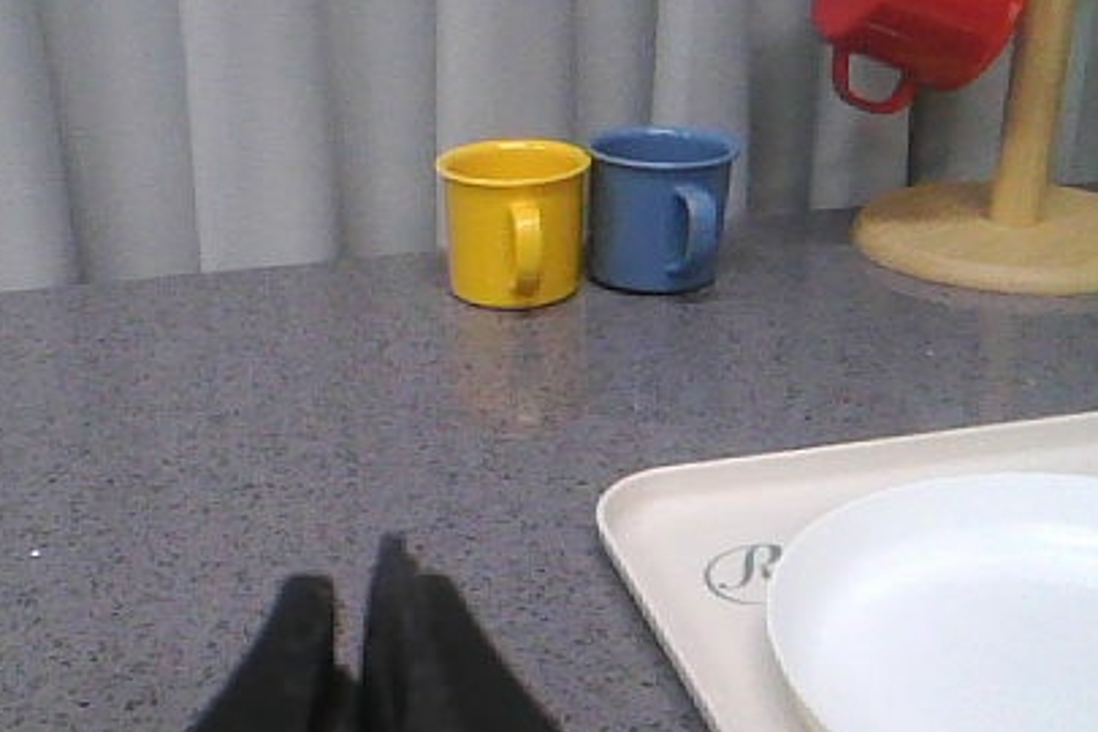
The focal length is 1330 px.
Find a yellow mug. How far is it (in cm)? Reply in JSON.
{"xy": [513, 193], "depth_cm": 62.8}
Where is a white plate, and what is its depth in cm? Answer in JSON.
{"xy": [1007, 649], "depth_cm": 38.8}
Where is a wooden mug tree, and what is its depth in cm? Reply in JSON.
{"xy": [1012, 234], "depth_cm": 68.5}
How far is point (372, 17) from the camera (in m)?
0.713
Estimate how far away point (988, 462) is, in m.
0.489
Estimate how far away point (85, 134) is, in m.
0.711
